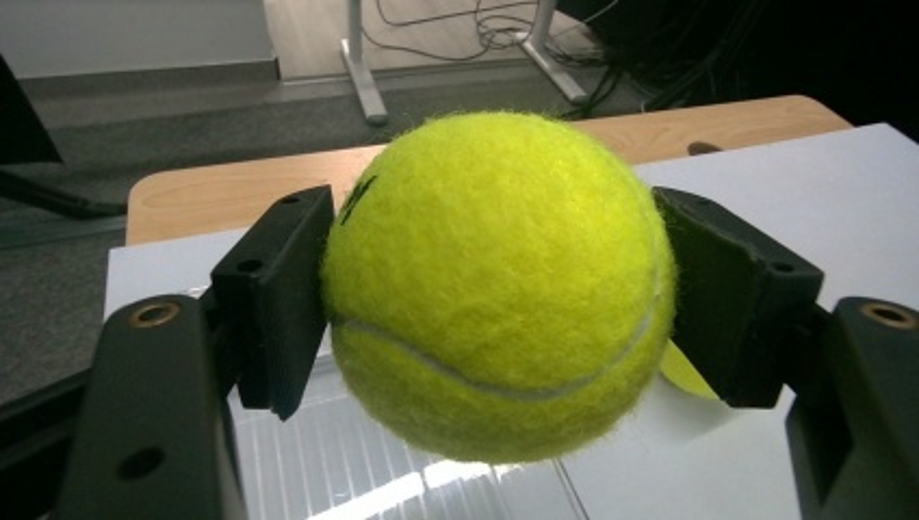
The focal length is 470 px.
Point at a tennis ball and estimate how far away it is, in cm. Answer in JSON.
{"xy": [499, 269], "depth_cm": 7.4}
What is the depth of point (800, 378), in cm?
7.7
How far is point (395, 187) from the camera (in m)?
0.084
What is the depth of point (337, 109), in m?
1.590
